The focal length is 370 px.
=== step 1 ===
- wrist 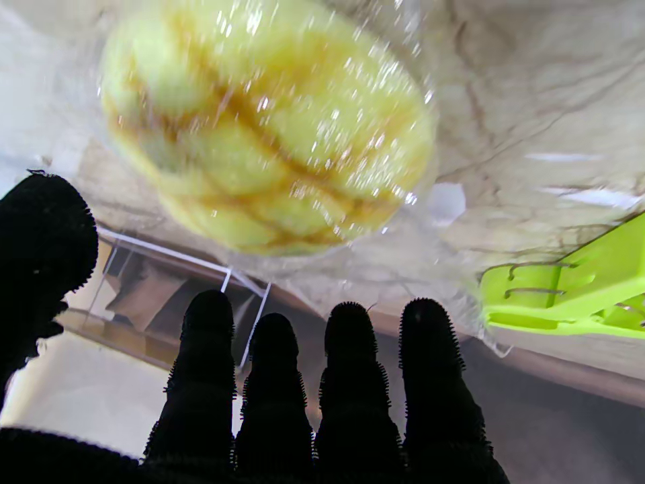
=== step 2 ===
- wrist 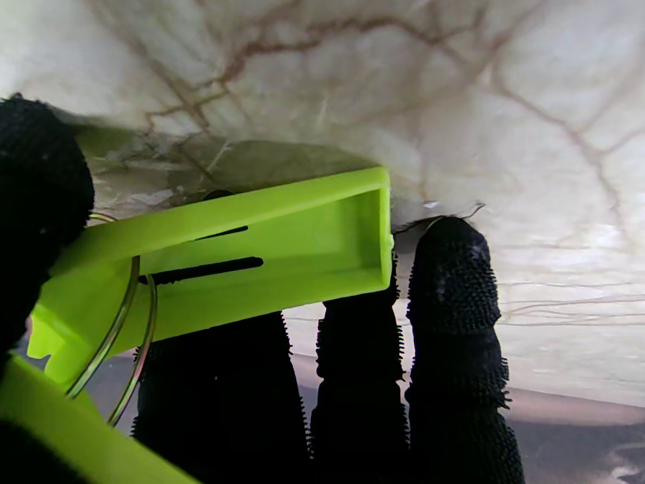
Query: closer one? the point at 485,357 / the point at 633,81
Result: point at 633,81
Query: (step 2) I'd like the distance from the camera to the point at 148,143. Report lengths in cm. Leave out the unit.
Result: 7.1
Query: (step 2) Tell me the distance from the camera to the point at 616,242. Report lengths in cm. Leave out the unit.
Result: 8.5
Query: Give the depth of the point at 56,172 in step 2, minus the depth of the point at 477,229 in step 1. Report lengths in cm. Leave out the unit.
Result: -13.7
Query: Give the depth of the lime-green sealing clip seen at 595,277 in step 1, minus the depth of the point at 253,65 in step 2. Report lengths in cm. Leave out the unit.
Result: 12.1
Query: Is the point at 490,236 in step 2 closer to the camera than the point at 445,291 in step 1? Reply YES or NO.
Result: YES.
